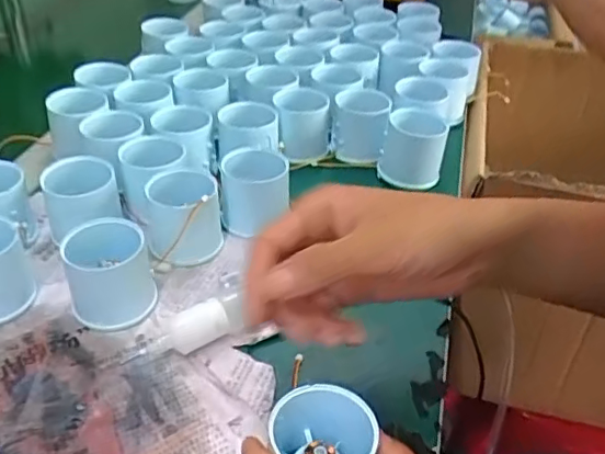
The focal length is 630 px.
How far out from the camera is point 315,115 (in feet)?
1.810

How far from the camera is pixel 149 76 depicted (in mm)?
595

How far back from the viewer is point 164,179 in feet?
1.512

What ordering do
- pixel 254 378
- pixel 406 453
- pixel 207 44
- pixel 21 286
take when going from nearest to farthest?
pixel 406 453 < pixel 254 378 < pixel 21 286 < pixel 207 44

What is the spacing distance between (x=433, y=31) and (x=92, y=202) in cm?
46.4

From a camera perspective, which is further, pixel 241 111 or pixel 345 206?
pixel 241 111

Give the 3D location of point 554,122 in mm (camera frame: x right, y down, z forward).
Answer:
(326, -136, 814)

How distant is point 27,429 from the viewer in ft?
1.106

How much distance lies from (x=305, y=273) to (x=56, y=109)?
0.350 m

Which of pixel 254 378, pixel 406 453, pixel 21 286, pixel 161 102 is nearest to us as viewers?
pixel 406 453

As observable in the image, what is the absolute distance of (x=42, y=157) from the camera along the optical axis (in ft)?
1.898

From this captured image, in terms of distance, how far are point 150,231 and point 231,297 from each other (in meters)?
0.107

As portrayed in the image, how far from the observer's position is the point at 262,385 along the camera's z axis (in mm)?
373

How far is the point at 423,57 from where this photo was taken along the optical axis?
25.84 inches

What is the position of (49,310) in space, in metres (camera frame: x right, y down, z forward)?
(-0.166, 0.055, 0.414)

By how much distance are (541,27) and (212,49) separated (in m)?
1.554

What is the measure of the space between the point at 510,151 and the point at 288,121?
1.279ft

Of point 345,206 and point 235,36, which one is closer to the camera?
point 345,206

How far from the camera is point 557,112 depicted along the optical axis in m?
0.812

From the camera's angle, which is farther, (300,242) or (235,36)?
(235,36)

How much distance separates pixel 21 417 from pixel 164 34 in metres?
0.455

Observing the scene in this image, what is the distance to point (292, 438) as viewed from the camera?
1.090 feet

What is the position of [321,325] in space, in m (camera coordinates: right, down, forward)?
(0.009, 0.048, 0.308)
